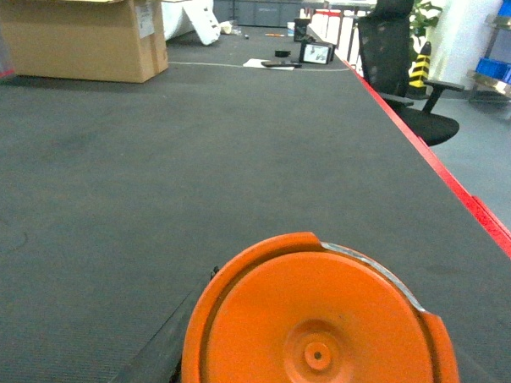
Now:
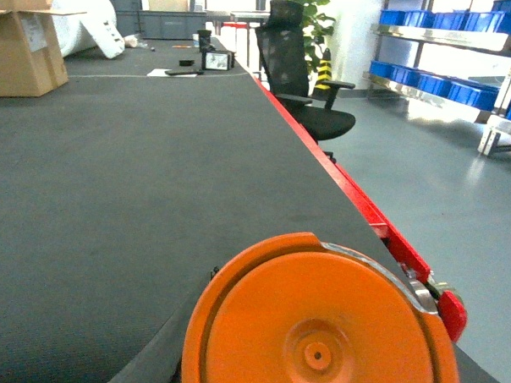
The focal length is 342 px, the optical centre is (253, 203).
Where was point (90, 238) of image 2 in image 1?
[196, 259]
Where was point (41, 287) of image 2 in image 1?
[147, 315]
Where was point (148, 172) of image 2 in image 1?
[252, 181]
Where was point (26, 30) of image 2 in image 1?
[138, 16]
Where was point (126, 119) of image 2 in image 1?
[225, 114]
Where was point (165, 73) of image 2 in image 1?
[261, 65]
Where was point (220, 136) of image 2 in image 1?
[327, 143]
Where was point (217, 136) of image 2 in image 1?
[323, 143]
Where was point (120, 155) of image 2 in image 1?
[222, 157]
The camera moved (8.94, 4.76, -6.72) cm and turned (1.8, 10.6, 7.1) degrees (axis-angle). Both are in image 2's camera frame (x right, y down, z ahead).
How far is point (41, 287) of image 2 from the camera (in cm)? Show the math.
In image 1: (147, 315)
Lens distortion: small
Without the rotation = (147, 315) rotated by (-1.8, -10.6, -7.1) degrees = (88, 354)
Parallax in y = 354 - 287 = 67 px
Pixels from centre = 354 - 203 = 151 px
Depth = (focal length * move down - pixels from centre * move ahead) / parallax = (342 * 4.76 - 151 * (-6.72)) / 67 = (1627.92 - (-1014.72)) / 67 = 2642.64 / 67 = 39.4 cm
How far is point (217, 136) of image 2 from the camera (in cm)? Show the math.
In image 1: (323, 143)
Lens distortion: small
Without the rotation = (323, 143) rotated by (-1.8, -10.6, -7.1) degrees = (252, 151)
Parallax in x = 252 - 217 = 35 px
Pixels from centre = 252 - 253 = -1 px
Depth = (focal length * move right - pixels from centre * move ahead) / parallax = (342 * 8.94 - (-1) * (-6.72)) / 35 = (3057.48 - 6.72) / 35 = 3050.76 / 35 = 87.2 cm
